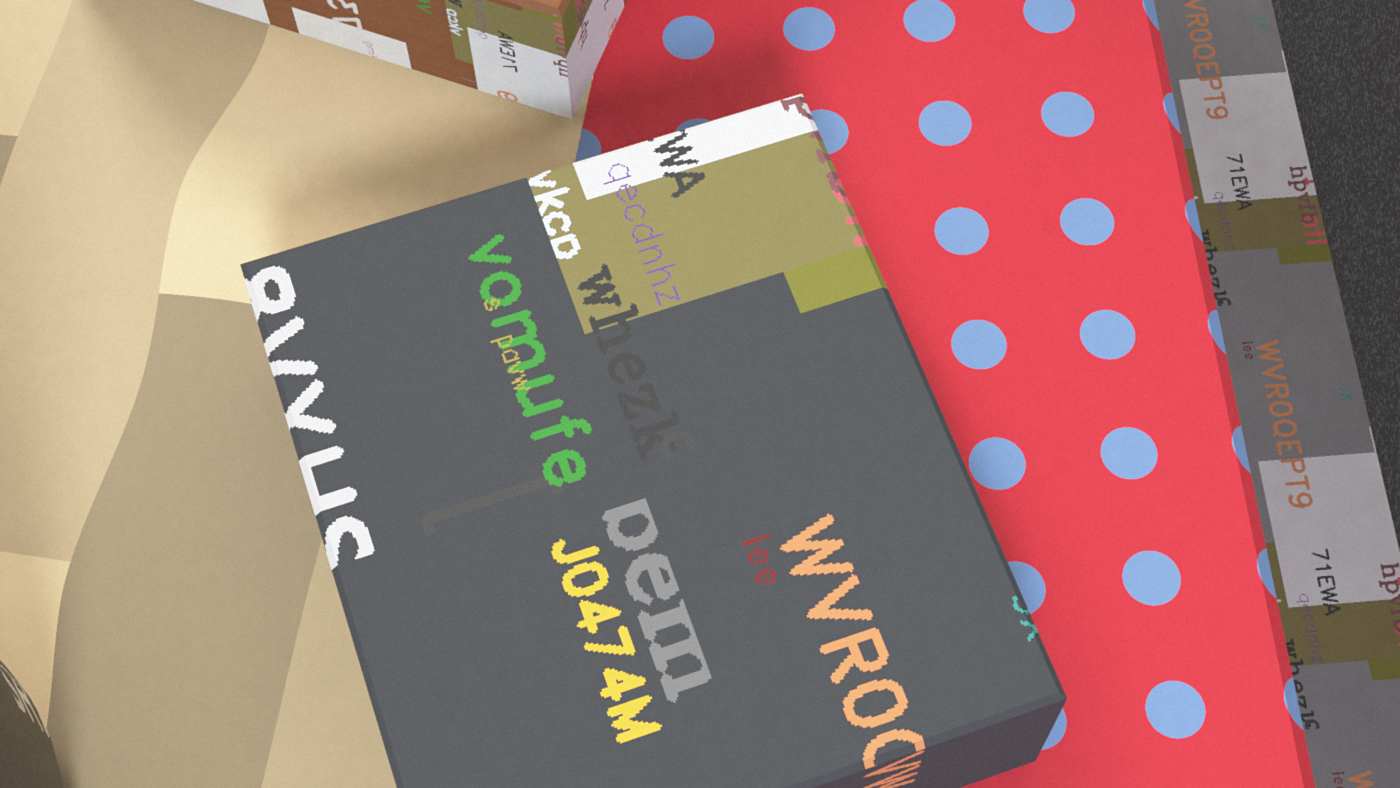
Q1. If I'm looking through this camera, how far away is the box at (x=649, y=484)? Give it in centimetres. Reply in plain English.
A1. The camera is 24.8 centimeters from the box at (x=649, y=484).

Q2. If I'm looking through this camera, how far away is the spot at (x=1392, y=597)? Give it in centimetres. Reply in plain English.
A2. The camera is 113.3 centimeters from the spot at (x=1392, y=597).

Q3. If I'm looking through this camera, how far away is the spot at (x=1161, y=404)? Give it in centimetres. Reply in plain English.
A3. The camera is 28.2 centimeters from the spot at (x=1161, y=404).

